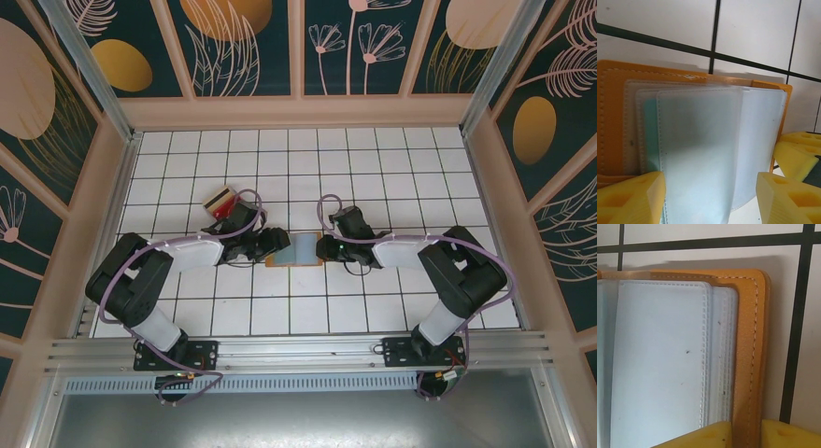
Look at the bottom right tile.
When the point at (644, 428) and the card holder at (752, 336) are compared by distance to the camera, the closer is the card holder at (752, 336).
Seen from the camera, the point at (698, 418) lies at a depth of 97 mm.
The point at (796, 329) sits 83 mm from the camera.
The point at (643, 329) lies at roughly 111 mm from the camera.
The point at (794, 409) lies at roughly 85 mm from the camera.
The direct distance between the point at (794, 409) and the card holder at (752, 336) works out to 29 mm.
The scene depth at the point at (712, 426) is 84 mm.
Relative to the camera, the point at (713, 267) sits at a depth of 104 mm.
